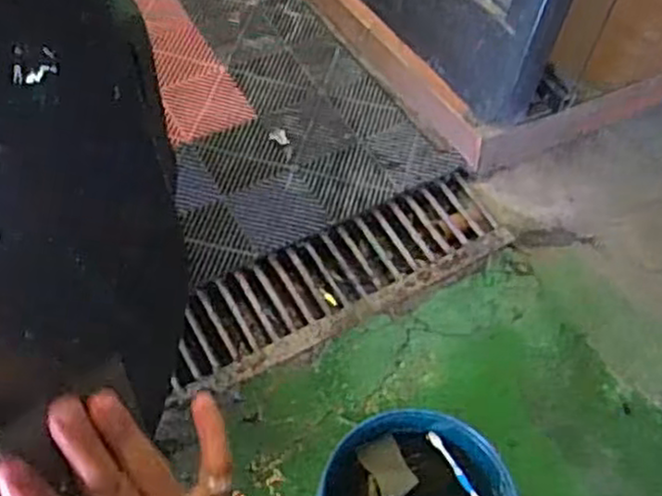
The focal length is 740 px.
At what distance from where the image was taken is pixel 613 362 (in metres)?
1.677

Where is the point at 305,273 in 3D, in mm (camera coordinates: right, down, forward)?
(-61, 60, 1758)

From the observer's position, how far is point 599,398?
1.546 m

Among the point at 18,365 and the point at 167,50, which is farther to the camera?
the point at 167,50

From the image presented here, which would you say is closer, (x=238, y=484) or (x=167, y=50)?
(x=238, y=484)

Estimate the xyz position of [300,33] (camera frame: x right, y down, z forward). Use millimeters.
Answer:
(-90, -635, 2211)

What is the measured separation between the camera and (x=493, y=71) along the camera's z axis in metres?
1.767

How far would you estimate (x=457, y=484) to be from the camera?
1184 mm

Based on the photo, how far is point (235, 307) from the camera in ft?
5.600

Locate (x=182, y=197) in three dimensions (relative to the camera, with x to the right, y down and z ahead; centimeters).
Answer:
(-35.8, -12.2, 181.3)

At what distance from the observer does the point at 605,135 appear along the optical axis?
204.4 centimetres

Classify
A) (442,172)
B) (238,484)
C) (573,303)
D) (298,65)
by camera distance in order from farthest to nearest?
(298,65), (442,172), (573,303), (238,484)

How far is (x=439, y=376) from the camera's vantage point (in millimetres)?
1590

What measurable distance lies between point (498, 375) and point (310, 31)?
1.191 metres

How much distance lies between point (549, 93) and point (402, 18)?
0.445 m

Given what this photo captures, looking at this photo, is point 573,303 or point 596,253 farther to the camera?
point 596,253

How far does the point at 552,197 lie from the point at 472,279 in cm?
39.1

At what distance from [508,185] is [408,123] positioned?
1.065 ft

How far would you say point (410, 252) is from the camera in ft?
6.008

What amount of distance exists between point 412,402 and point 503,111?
0.780m

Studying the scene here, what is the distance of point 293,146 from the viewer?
1.953 metres

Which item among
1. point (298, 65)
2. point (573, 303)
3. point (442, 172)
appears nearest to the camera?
point (573, 303)

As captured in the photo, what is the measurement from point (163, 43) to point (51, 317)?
1383 mm
